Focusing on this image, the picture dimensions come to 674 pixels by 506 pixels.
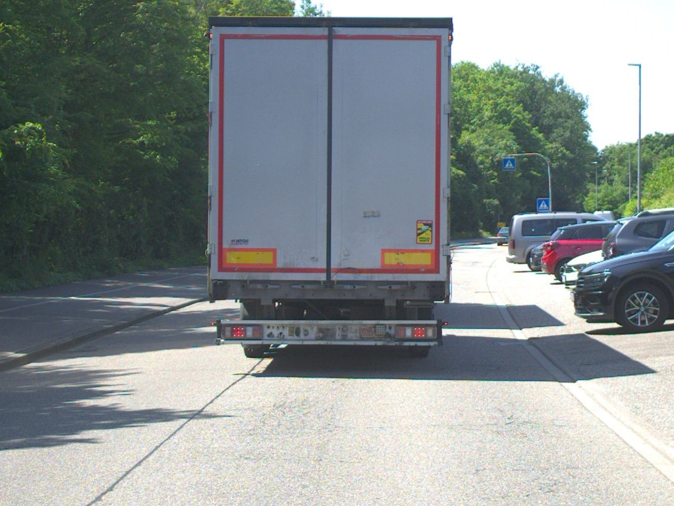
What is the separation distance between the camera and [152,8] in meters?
49.1

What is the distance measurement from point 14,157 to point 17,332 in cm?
1362

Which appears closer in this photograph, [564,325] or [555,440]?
[555,440]

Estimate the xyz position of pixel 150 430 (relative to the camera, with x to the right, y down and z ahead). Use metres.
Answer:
(-1.44, 1.36, 13.57)

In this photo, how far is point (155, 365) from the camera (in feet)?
67.4

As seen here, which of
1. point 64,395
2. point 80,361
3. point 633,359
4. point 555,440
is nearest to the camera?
point 555,440

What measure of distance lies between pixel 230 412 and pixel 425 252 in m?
3.84

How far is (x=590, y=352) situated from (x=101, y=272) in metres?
27.4

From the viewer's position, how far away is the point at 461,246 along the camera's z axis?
58.9ft

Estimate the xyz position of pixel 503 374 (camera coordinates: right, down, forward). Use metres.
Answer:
(1.79, 1.30, 18.88)

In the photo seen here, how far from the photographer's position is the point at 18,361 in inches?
844

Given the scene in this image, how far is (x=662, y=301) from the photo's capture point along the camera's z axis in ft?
79.0

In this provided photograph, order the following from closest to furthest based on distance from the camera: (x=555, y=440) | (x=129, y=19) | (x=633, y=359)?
(x=555, y=440) → (x=633, y=359) → (x=129, y=19)

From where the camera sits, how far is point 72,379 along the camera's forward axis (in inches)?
765

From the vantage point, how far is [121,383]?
1815 cm

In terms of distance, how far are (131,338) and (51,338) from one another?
1.98m

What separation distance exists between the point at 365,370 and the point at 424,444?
261 inches

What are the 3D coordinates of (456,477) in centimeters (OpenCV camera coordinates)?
(74, 138, 1083)

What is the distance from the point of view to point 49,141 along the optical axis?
3916cm

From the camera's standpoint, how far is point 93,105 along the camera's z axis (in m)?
49.7

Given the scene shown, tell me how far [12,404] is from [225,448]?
5.01 metres

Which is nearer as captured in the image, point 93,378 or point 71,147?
point 93,378

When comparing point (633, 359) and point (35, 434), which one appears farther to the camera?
point (633, 359)
